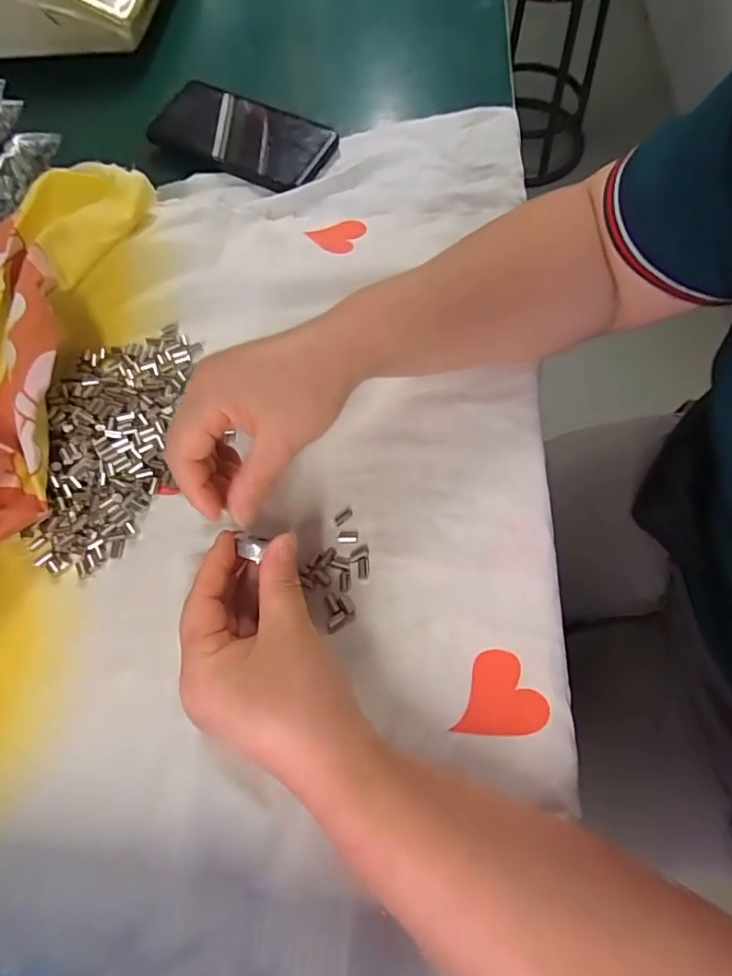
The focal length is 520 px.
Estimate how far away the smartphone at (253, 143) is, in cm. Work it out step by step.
Edge pixels: (160, 111), (322, 169)
Real size across the view: about 15.1 cm
Size in pixels = sqrt((322 - 160)^2 + (169 - 111)^2) = 172 px
Distance from the camera = focal length * real size / size in pixels = 520 * 15.1 / 172 = 45.7 cm
